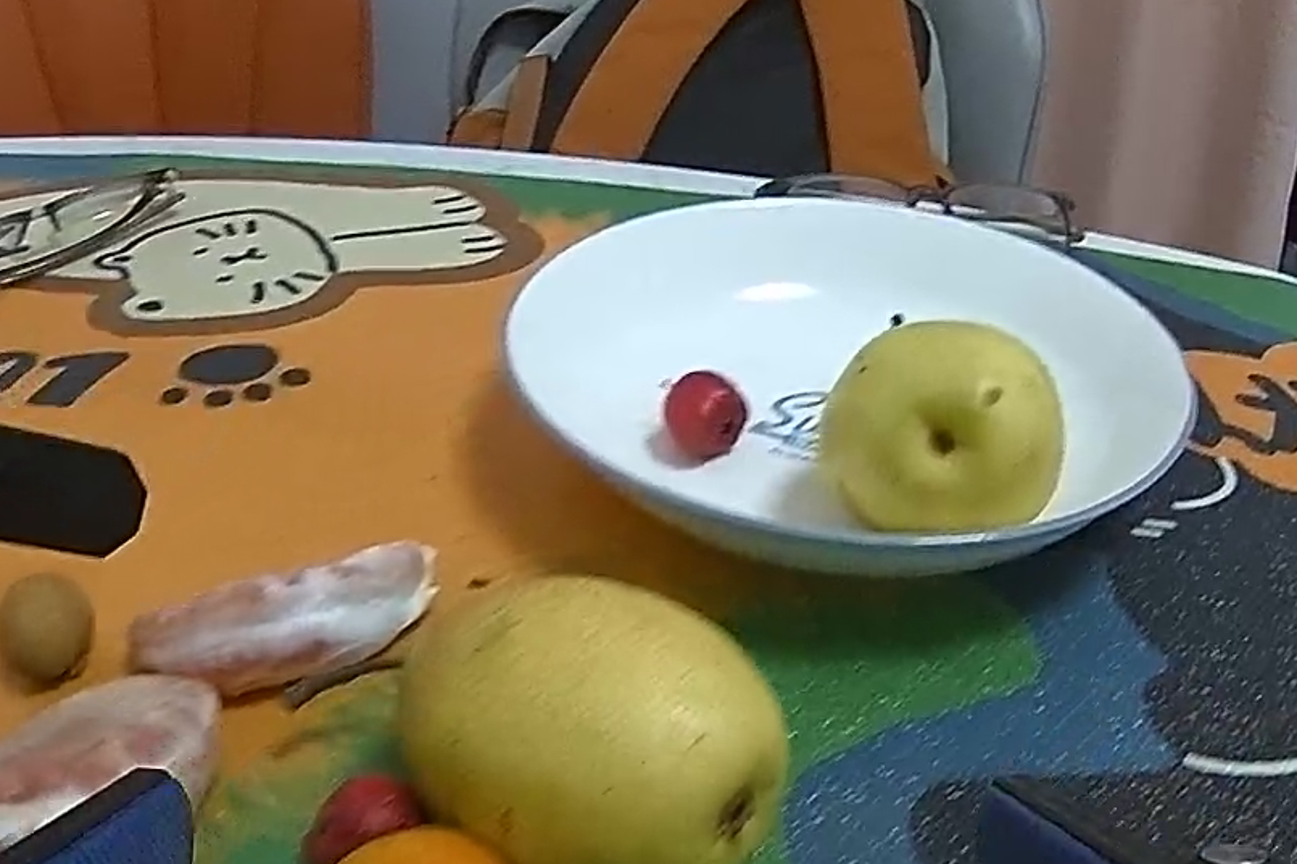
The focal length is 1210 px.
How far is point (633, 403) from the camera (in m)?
0.363
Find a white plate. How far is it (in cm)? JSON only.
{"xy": [751, 289], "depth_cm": 40.9}
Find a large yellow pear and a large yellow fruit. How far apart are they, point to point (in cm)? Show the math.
Large yellow pear: pixel (938, 436), depth ≈ 26.6 cm
Large yellow fruit: pixel (590, 726), depth ≈ 19.8 cm
Gap in the image plane ≈ 9.5 cm
Depth gap = 26.6 - 19.8 = 6.8 cm
Total distance = √(gap in the image plane² + depth gap²) = √(9.5² + 6.8²) = 11.7 cm
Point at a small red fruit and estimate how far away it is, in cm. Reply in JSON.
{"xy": [366, 806], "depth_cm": 22.0}
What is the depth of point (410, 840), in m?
0.199
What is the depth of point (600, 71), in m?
0.789
